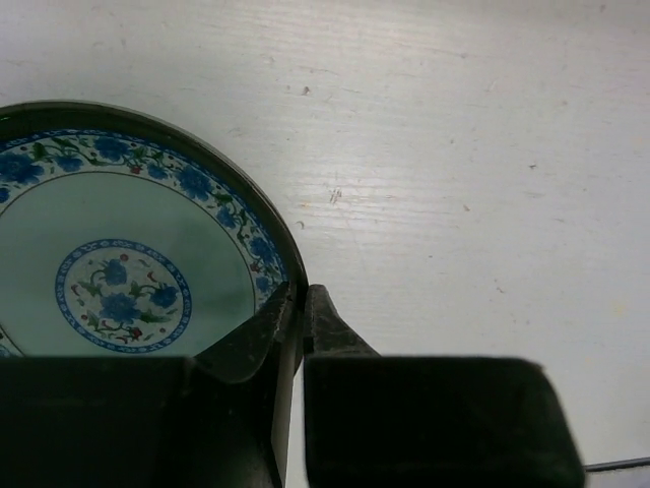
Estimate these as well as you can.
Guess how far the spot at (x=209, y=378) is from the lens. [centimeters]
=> 4.1 cm
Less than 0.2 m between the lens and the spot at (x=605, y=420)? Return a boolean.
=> false
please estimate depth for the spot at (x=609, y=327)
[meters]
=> 0.243 m
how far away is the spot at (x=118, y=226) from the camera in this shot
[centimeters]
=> 14.3 cm
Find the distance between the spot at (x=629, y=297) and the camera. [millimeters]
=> 236 mm
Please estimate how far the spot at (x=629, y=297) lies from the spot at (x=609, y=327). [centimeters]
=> 2.2 cm
